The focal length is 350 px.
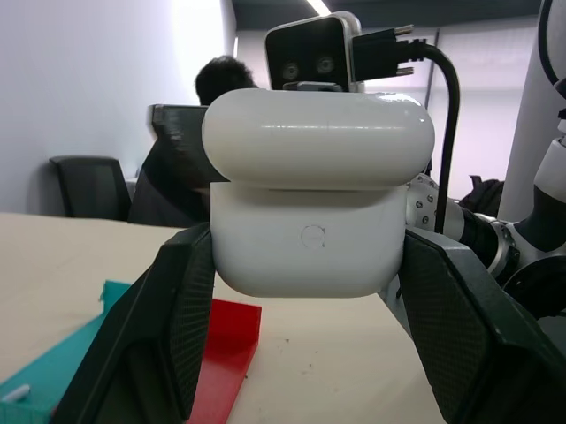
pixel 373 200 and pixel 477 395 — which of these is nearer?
pixel 477 395

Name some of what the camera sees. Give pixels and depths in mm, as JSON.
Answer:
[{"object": "white case", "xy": [314, 199], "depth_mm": 86}]

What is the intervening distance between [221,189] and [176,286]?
29mm

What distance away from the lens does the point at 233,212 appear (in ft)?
0.28

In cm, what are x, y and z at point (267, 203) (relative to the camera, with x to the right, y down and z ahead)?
(-0.3, -0.2, 8.6)

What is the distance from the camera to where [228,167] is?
3.03 inches

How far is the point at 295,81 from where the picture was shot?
0.581 ft

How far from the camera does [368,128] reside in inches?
2.89

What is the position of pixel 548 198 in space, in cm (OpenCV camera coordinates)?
(21.7, -1.2, 28.0)

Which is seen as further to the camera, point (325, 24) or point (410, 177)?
point (325, 24)

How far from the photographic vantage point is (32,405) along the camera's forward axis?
0.22 m

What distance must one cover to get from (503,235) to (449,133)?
155mm

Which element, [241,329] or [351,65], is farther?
[241,329]

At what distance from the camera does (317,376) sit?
0.30m

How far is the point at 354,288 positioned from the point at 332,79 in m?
0.12

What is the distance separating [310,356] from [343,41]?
0.899 feet

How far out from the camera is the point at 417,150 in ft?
0.24

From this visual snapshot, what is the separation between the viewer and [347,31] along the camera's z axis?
162mm
